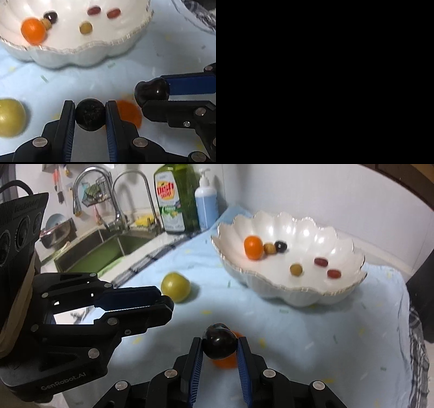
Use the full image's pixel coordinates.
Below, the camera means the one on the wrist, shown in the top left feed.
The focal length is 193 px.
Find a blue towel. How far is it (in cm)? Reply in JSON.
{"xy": [61, 82], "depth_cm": 26.6}
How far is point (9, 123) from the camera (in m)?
0.181
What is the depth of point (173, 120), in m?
0.117
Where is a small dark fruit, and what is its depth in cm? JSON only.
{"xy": [90, 116], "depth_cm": 11.7}
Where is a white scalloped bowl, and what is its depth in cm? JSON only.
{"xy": [67, 59], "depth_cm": 24.0}
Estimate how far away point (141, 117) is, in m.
0.204
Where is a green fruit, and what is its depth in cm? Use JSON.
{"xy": [5, 117], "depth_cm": 18.0}
